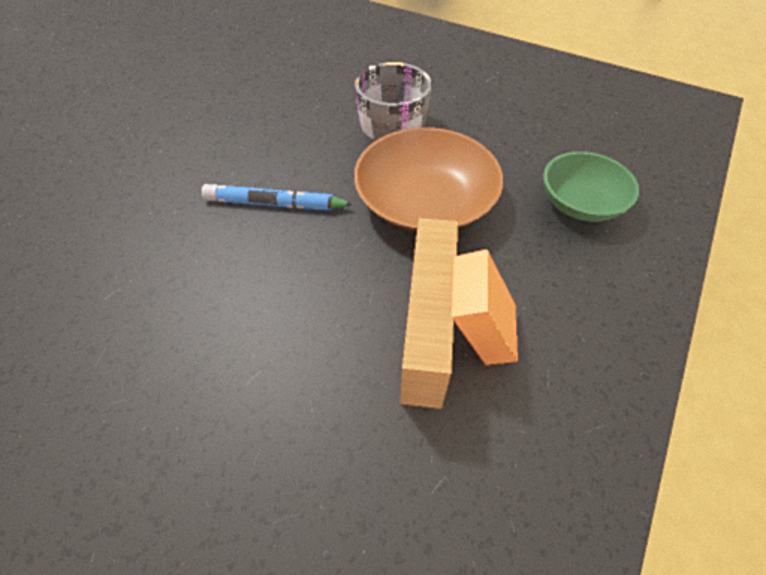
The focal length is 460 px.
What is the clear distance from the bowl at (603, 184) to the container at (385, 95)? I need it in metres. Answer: 0.140
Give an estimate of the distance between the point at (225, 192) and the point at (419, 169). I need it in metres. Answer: 0.197
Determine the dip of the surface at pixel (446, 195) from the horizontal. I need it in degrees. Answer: 0
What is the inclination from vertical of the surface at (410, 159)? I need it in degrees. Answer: 55
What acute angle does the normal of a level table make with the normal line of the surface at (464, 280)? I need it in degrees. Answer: 28
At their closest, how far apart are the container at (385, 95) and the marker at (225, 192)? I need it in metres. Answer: 0.098
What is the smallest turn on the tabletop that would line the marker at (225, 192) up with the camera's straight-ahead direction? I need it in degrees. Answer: 82
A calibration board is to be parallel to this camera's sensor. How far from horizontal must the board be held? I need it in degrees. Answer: 35
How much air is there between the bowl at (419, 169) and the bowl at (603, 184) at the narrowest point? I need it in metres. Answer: 0.041
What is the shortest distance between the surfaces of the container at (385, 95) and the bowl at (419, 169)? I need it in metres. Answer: 0.011
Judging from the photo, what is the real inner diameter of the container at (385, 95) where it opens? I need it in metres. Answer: 0.073
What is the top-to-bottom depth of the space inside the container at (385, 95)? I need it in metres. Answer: 0.049
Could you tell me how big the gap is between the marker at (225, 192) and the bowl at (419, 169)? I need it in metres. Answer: 0.017
